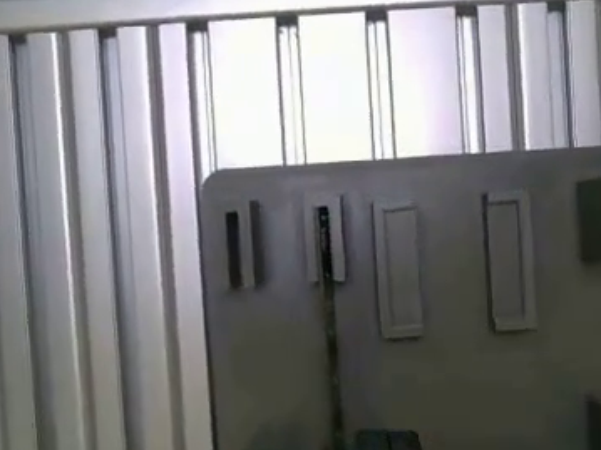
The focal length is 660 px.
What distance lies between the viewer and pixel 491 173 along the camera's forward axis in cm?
27.9

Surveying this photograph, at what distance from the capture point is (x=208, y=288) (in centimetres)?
28.9

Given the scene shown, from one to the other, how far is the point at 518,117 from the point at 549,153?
2.2 cm

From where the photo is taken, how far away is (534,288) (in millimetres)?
277

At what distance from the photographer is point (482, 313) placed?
278mm

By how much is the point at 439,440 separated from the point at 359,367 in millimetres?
47

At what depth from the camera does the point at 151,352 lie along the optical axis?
295 mm

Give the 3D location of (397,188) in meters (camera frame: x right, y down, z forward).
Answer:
(0.042, -0.016, 0.281)

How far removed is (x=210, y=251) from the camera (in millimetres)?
293

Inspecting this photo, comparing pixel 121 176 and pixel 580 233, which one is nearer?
pixel 580 233

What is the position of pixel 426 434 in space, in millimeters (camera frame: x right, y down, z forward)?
(54, 91, 279)

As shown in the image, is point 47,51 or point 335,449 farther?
point 47,51

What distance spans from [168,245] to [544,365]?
0.173 meters

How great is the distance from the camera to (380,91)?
0.292 m

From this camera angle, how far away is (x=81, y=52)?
29.9 centimetres

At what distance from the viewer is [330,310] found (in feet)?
0.922

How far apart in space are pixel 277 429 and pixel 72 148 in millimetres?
154

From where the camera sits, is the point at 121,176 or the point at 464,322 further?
the point at 121,176

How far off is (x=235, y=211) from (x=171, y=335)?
0.070 metres

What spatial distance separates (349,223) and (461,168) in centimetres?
5.4

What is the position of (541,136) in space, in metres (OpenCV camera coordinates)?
(0.106, -0.039, 0.286)
